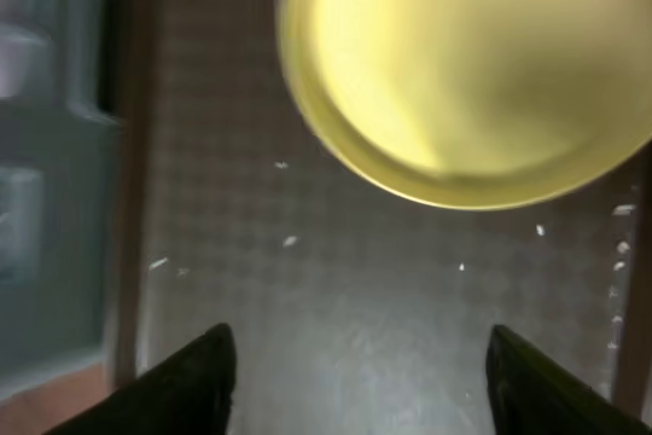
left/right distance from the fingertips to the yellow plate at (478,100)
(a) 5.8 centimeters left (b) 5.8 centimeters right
(b) 5.8 centimeters right
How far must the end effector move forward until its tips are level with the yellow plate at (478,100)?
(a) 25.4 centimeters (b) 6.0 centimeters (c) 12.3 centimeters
(c) 12.3 centimeters
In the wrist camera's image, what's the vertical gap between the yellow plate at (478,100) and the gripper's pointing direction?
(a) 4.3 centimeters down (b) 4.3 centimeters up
(b) 4.3 centimeters up
